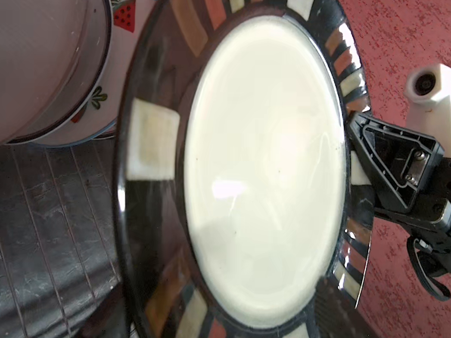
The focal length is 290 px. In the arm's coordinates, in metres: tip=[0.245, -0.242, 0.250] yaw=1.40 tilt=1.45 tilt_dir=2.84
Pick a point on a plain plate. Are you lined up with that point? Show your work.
Plain plate: pixel (1, 27)
Going straight down, the gripper lands at: (188, 312)
Error right in the image ≈ -0.132 m
Error up in the image ≈ 0.191 m
Image right, in the arm's axes = (cos(yaw), sin(yaw)) = (cos(1.40), sin(1.40)) = (0.170, 0.985)
Image up, in the arm's axes = (-sin(yaw), cos(yaw)) = (-0.985, 0.170)
Move = error right * image right + error up * image up = -0.132 * (0.170, 0.985) + 0.191 * (-0.985, 0.170) = (-0.211, -0.098) m
Target = tip + move = (0.245, -0.242) + (-0.211, -0.098) = (0.034, -0.340) m
Distance to move = sqrt((-0.211)^2 + (-0.098)^2) = 0.233 m
Lined up (within 0.02 m)? 0.233 >= 0.02, so no
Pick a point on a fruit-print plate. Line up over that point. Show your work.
Fruit-print plate: pixel (122, 14)
Going straight down, the gripper lands at: (188, 312)
Error right in the image ≈ -0.072 m
Error up in the image ≈ 0.253 m
Image right, in the arm's axes = (cos(yaw), sin(yaw)) = (cos(1.40), sin(1.40)) = (0.170, 0.985)
Image up, in the arm's axes = (-sin(yaw), cos(yaw)) = (-0.985, 0.170)
Move = error right * image right + error up * image up = -0.072 * (0.170, 0.985) + 0.253 * (-0.985, 0.170) = (-0.261, -0.028) m
Target = tip + move = (0.245, -0.242) + (-0.261, -0.028) = (-0.016, -0.270) m
Distance to move = sqrt((-0.261)^2 + (-0.028)^2) = 0.262 m
Lined up before the move (within 0.02 m)? 0.262 >= 0.02, so no
